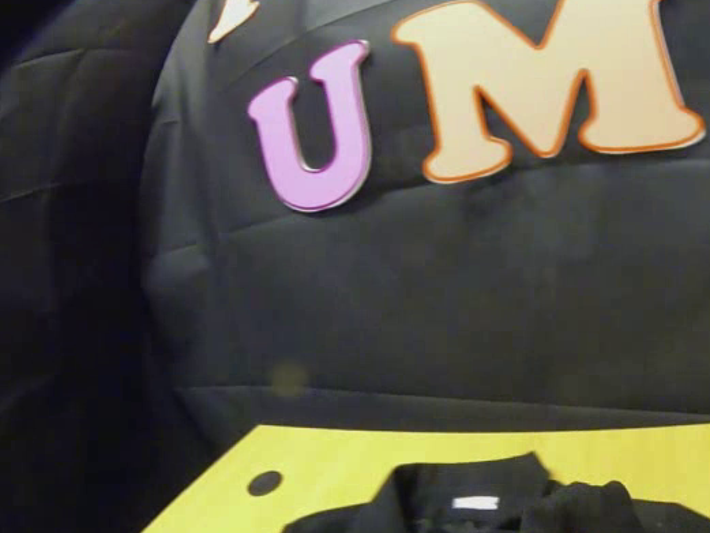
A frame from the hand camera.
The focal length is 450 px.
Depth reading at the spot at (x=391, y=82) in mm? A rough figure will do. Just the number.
620
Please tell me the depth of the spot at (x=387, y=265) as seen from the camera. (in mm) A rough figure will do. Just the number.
657
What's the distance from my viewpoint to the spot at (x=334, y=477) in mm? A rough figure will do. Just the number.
442
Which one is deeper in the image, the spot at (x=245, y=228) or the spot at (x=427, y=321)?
spot at (x=245, y=228)
